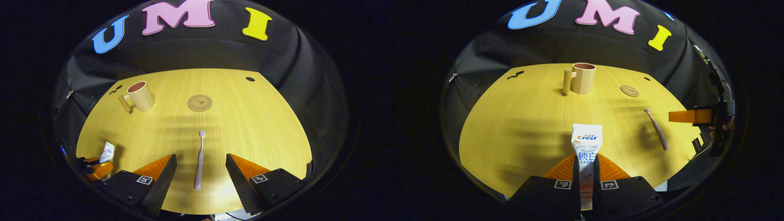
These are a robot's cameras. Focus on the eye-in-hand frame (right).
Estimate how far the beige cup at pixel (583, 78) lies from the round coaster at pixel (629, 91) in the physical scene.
232 millimetres.
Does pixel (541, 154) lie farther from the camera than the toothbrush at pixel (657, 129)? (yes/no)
No.
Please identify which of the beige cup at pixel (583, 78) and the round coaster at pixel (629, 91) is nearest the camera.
The beige cup.
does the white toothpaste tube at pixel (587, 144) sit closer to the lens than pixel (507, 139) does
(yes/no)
Yes.
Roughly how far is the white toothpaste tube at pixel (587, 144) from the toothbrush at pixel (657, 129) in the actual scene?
267 millimetres.
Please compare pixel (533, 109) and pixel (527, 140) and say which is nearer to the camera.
Pixel (527, 140).
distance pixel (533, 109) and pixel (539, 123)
58 millimetres.
